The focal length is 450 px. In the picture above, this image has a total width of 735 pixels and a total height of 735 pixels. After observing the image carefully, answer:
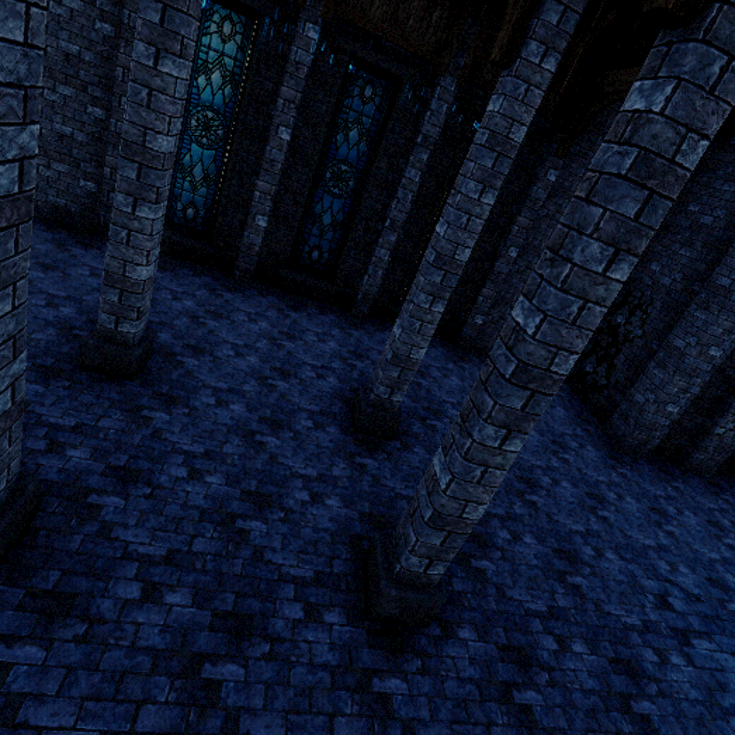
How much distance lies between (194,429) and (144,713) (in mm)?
3231

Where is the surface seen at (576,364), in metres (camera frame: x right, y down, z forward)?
(6.09, -0.11, 12.78)

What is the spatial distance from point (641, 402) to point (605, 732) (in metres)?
7.21

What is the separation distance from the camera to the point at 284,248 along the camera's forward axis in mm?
10823

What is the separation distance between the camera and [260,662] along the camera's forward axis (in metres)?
4.11

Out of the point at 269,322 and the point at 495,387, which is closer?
the point at 495,387

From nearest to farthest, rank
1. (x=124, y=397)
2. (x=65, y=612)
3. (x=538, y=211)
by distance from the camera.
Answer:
(x=65, y=612) → (x=124, y=397) → (x=538, y=211)

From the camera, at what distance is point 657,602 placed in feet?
21.4

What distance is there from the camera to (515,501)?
7.34 meters

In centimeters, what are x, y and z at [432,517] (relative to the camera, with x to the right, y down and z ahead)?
(61, 137, 421)

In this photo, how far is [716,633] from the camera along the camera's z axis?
6406mm

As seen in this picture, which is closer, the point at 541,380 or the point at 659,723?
the point at 541,380

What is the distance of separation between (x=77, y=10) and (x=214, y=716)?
1109cm

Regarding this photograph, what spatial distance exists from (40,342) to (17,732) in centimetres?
495

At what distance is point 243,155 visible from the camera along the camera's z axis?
31.9ft

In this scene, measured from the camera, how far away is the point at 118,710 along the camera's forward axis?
353 cm

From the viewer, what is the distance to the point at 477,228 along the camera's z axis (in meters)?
5.92

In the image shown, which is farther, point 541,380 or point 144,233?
point 144,233

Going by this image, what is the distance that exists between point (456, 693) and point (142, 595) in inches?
120

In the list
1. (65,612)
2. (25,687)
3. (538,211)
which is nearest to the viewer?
(25,687)

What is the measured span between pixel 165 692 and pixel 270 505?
6.87 ft

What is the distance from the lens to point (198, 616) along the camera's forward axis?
14.0ft

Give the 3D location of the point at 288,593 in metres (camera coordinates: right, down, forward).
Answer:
(-0.78, 2.26, 4.72)
